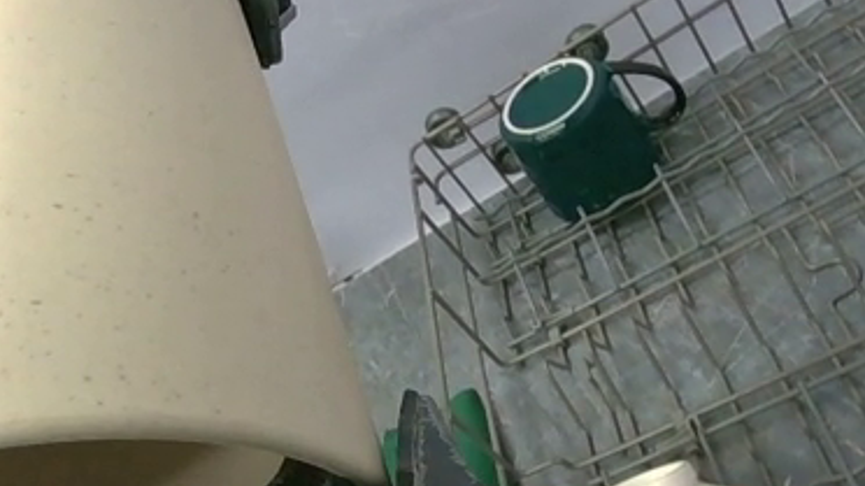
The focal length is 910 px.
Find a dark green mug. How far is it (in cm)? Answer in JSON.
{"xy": [584, 133], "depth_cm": 59.9}
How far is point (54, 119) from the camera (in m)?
0.122
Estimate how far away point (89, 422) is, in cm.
9.1
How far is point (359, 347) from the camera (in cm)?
73.6
